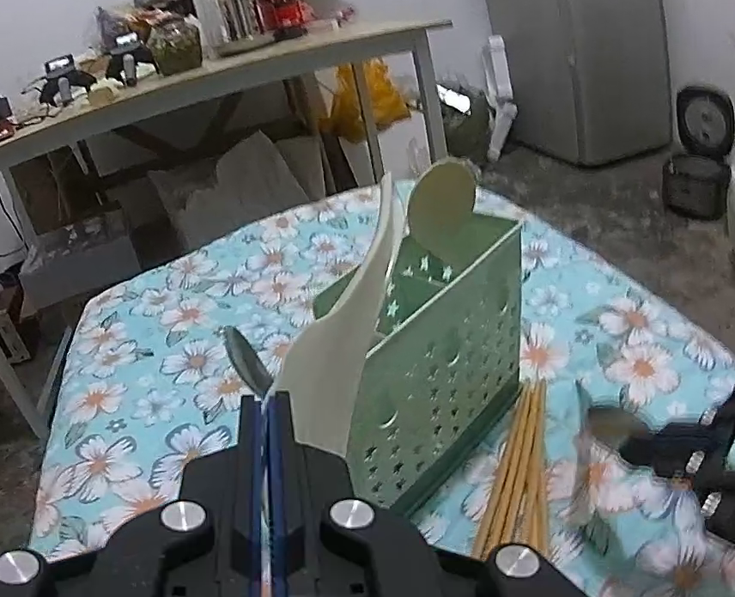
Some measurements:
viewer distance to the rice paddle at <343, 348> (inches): 6
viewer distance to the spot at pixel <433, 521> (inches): 13
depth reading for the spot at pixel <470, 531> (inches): 12
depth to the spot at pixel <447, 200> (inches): 14
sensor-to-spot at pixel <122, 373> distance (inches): 20
